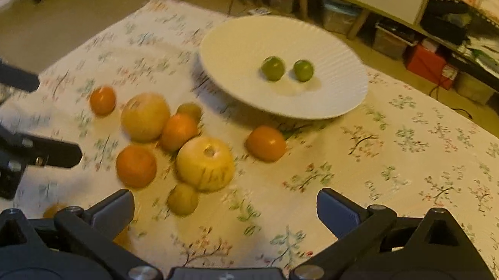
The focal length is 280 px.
Operator: Which is smaller in the real world: the orange fruit at (136, 163) or the small yellow fruit at (182, 200)? Return JSON.
Robot: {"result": "small yellow fruit"}
Operator: Horizontally in the photo, is the path from the orange fruit at (136, 163) to the white plate at (233, 52) to the right or to the left? Return JSON.
Robot: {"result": "right"}
Operator: If the orange fruit at (136, 163) were pushed to the white plate at (233, 52), would it move closer to the viewer or farther from the viewer? Return JSON.
Robot: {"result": "farther"}
Operator: would the white plate at (233, 52) travel farther from the camera or closer to it on its way to the small yellow fruit at (182, 200)? Return JSON.
Robot: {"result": "closer"}
Operator: Picture-wise, does getting the small yellow fruit at (182, 200) to the white plate at (233, 52) require moving it down or up? Return JSON.
Robot: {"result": "up"}
